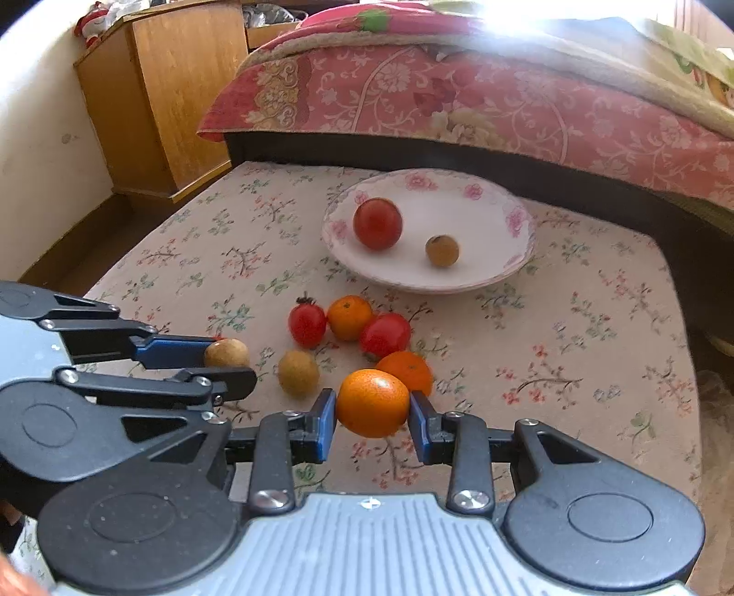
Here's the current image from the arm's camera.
Subtracting the depth of the spot at pixel x=426, y=516 from that of the longan located at x=297, y=372 gives 14.5 centimeters.
From where the picture was taken, the wooden cabinet located at x=174, y=87 is about 57.7 centimeters away.
In this photo, of the spot at pixel x=467, y=371 and the spot at pixel x=597, y=215, the more distant one is the spot at pixel x=597, y=215.
The range offset of the spot at pixel x=471, y=127 beyond the spot at pixel x=628, y=329 is 10.1 centimeters.
Between the longan located at x=297, y=372 and the wooden cabinet located at x=174, y=87, the distance is 81.7 centimeters.
The camera is separated from the spot at pixel x=636, y=431 by 16.2 centimeters.
The spot at pixel x=201, y=130 lies at roughly 40.7 centimeters from the camera.
